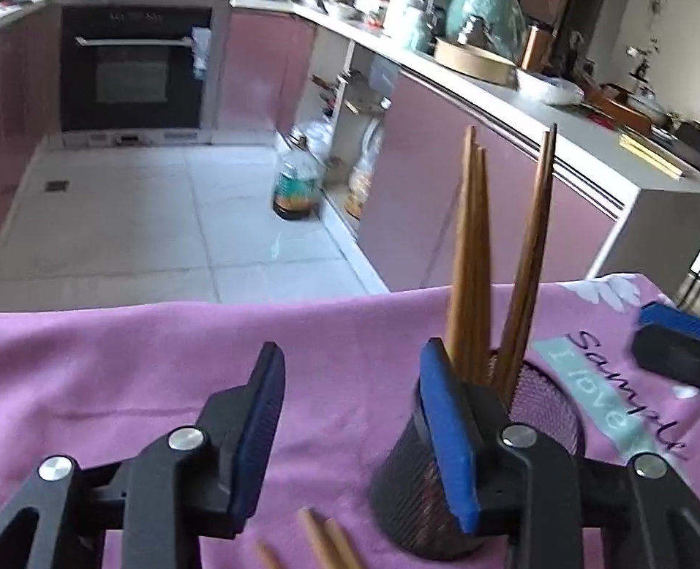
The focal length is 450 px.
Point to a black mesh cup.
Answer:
[421,490]

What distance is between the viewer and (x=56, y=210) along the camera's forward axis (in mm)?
1505

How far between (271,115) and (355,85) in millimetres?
836

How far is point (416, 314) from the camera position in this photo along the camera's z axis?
0.364m

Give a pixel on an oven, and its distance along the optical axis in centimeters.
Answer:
[135, 73], 179.9 centimeters

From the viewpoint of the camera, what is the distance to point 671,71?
3.789 metres

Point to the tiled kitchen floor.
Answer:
(145, 218)

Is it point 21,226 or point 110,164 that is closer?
point 21,226

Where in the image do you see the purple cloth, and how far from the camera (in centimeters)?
(19, 371), 22.9 centimeters

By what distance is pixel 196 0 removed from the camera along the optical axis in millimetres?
1680

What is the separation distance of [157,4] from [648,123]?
2.209m

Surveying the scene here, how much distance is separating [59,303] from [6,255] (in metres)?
0.355

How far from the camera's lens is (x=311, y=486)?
0.241 meters

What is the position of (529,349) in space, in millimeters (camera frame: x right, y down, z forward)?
(157, 59, 373)

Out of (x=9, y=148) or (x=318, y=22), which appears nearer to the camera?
(x=9, y=148)

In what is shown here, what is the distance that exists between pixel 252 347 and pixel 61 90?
2.112 metres

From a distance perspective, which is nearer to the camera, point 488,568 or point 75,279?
point 488,568

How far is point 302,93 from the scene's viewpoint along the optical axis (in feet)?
6.508

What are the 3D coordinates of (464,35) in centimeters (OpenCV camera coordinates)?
(34.8, -74.3, 117.7)

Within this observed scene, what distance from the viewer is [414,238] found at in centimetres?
125.4

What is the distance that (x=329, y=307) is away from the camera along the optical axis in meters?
0.342
